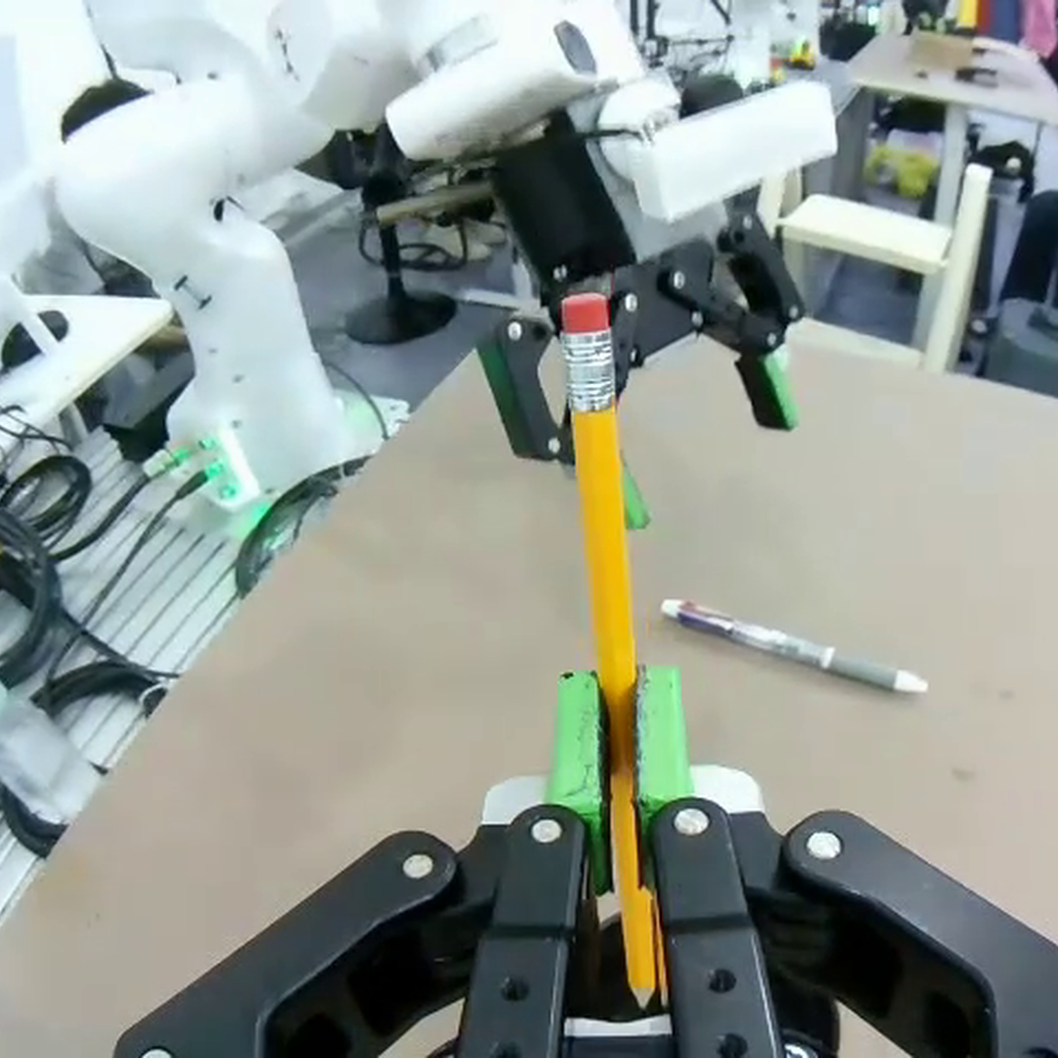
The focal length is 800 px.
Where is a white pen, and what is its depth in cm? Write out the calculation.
Pixel: (787, 644)
Edge pixels: (661, 606), (926, 691)
Size in pixels = √((926 − 661)² + (691 − 606)²) = 278 px
Physical size ≈ 14.3 cm
Depth = focal length × physical size ÷ size in pixels = 800 × 14.3 ÷ 278 = 41.2 cm
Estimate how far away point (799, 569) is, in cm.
44.3
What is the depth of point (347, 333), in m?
2.415
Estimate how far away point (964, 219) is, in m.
1.220
